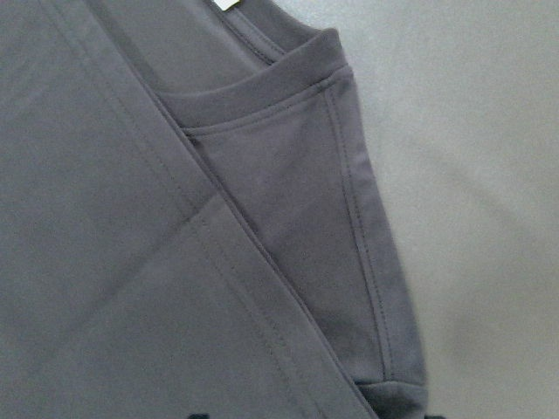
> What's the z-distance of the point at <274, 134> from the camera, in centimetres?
18.4 centimetres
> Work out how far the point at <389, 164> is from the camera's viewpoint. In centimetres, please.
17.3 centimetres
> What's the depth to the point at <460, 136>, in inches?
6.6 inches
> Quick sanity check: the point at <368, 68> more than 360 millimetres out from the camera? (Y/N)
N
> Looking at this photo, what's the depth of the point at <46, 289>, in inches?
8.0 inches
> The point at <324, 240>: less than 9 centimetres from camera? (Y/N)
N
